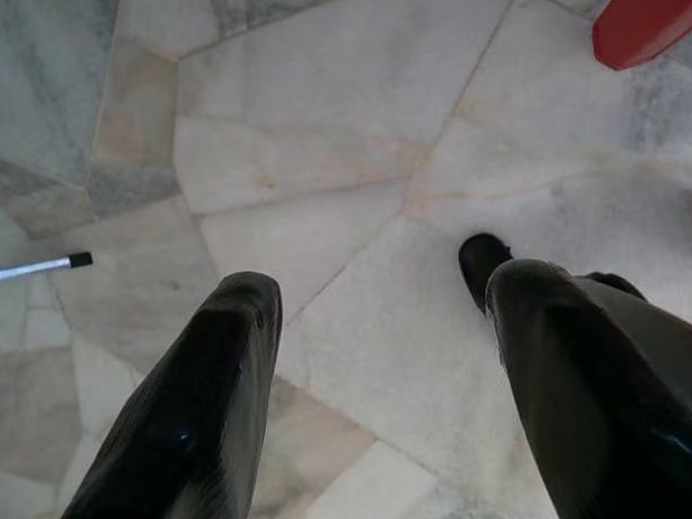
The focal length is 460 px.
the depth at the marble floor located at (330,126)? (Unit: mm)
635mm
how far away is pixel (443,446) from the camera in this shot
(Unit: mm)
659mm
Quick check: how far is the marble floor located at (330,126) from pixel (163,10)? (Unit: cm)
29.8cm
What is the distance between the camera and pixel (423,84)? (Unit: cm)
60.5cm
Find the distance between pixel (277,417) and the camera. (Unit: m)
0.714m
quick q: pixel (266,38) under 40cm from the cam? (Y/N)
N
